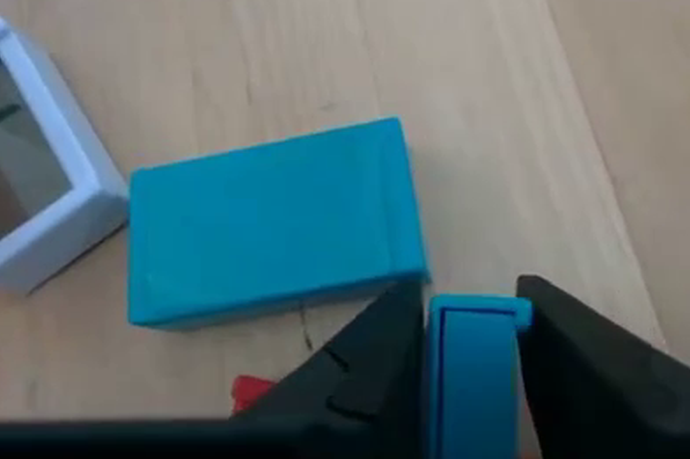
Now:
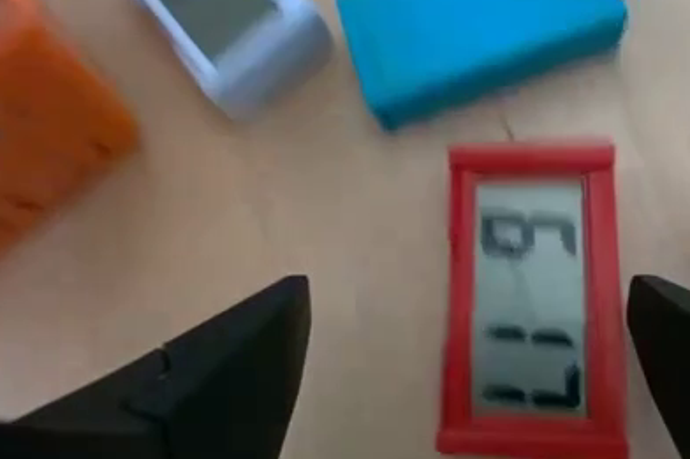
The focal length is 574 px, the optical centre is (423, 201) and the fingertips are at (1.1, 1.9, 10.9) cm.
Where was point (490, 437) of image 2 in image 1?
out of view
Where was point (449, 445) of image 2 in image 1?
out of view
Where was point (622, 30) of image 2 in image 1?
[425, 274]
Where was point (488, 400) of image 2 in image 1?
out of view
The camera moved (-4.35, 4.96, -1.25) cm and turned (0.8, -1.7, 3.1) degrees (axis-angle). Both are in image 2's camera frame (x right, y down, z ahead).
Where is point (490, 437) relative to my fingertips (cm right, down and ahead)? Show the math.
Match in image 1: out of view, so can't triangulate
Depth by eye ~ 10.8 cm
Right of the camera = (x - centre x) * depth / focal length = (490 - 423) * 10.8 / 574 = 1.3 cm
Down from the camera = (y - centre y) * depth / focal length = (437 - 201) * 10.8 / 574 = 4.4 cm
Offset = (right, down, depth) - fingertips = (1.3, 4.4, 10.8) - (1.1, 1.9, 10.9) = (0.2, 2.5, -0.1) cm
Is that point where the fingertips would close? no
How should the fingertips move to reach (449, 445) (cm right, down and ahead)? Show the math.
Match in image 1: out of view, so can't triangulate
Depth by eye ~ 10.9 cm
Right of the camera = (x - centre x) * depth / focal length = (449 - 423) * 10.9 / 574 = 0.5 cm
Down from the camera = (y - centre y) * depth / focal length = (445 - 201) * 10.9 / 574 = 4.6 cm
Offset = (right, down, depth) - fingertips = (0.5, 4.6, 10.9) - (1.1, 1.9, 10.9) = (-0.6, 2.7, 0.0) cm
Is that point where the fingertips would close? no
